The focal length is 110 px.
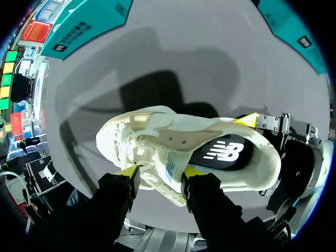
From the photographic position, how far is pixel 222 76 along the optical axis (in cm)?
16.3

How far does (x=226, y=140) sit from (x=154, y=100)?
13.8 cm

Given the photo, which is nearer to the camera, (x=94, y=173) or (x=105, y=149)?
(x=105, y=149)

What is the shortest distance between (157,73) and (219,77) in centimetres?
11.2

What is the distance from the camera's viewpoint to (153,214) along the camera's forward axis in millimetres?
247

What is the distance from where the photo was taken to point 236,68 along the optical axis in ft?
0.498

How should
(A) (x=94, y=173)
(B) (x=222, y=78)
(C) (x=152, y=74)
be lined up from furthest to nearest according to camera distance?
1. (A) (x=94, y=173)
2. (C) (x=152, y=74)
3. (B) (x=222, y=78)

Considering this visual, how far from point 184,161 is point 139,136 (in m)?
0.058

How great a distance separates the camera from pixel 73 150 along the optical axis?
30.0 centimetres

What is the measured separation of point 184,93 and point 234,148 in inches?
4.78

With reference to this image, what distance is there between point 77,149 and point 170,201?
333mm

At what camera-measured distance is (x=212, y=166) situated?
146mm

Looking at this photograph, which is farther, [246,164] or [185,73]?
[185,73]

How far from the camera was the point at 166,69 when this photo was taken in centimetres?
18.5

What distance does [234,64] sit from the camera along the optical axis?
151 millimetres

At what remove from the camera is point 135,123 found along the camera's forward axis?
14.5 cm

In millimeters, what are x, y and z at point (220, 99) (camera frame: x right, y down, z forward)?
(96, -45, 171)

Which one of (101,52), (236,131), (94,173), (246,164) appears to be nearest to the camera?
(236,131)

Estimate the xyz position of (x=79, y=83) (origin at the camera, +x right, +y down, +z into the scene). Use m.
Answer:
(-0.257, -0.129, 0.248)

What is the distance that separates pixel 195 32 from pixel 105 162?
37.4 cm

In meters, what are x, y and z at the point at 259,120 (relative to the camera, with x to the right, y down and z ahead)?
(0.128, -0.007, 0.108)

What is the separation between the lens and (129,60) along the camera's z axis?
0.200 meters

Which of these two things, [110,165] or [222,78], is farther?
[110,165]
